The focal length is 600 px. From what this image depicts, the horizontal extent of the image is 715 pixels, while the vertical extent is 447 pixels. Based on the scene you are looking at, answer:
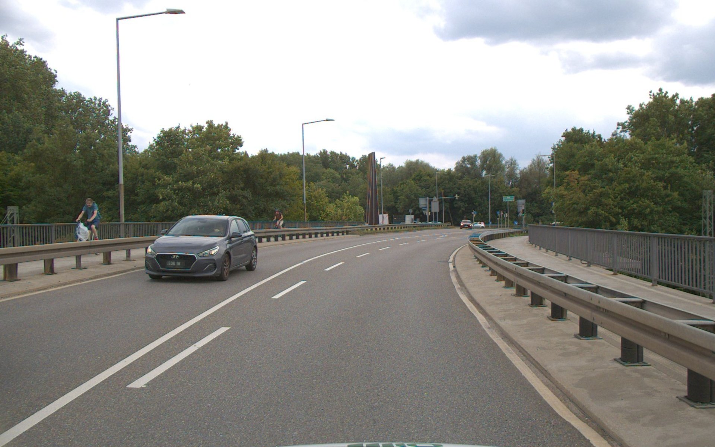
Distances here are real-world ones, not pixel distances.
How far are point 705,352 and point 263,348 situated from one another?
4.51 metres

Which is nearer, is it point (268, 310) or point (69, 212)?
point (268, 310)

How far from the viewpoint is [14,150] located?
62473 mm

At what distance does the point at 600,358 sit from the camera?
620 centimetres

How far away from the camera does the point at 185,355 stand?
6.41 meters

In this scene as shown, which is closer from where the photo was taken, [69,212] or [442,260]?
[442,260]

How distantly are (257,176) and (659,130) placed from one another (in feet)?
165

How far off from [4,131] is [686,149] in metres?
77.0

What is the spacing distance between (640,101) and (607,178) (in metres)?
21.0

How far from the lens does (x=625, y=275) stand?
13494mm

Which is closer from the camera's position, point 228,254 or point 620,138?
point 228,254

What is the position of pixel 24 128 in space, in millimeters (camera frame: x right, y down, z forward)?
(-35589, -9126, 63138)

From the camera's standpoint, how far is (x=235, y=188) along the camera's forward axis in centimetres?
4783

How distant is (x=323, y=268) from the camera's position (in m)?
17.2

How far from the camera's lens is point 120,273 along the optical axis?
47.6ft

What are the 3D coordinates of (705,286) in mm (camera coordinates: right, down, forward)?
(5623, 1040, 9884)

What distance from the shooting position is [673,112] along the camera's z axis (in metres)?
73.5

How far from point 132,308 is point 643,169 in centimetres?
5784

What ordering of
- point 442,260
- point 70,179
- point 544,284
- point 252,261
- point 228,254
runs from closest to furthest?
point 544,284 < point 228,254 < point 252,261 < point 442,260 < point 70,179

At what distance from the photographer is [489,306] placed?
1017 cm

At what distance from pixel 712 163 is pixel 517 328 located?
70270mm

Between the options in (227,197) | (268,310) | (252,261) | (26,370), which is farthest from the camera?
(227,197)

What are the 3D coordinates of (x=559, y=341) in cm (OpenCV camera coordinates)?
(232, 137, 713)
